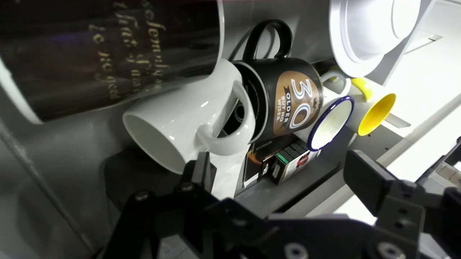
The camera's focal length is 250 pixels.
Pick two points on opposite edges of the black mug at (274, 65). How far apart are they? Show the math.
Actual span: about 11.8 cm
Edges: (265, 21), (290, 133)
Span in pixels = sqrt((290 - 265)^2 + (133 - 21)^2) = 115 px
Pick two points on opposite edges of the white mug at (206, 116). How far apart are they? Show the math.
Actual span: about 10.7 cm
Edges: (143, 149), (247, 96)
Span in pixels = sqrt((247 - 143)^2 + (149 - 96)^2) = 117 px
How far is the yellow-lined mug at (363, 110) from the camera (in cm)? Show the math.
Actual span: about 7.8 cm
Edges: (355, 132), (375, 83)
Span in pixels = sqrt((375 - 355)^2 + (132 - 83)^2) = 53 px
Distance = focal length * actual span / span in pixels = 250 * 7.8 / 53 = 36.8 cm
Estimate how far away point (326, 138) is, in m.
0.371
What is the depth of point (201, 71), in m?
0.149
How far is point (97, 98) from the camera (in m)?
0.120
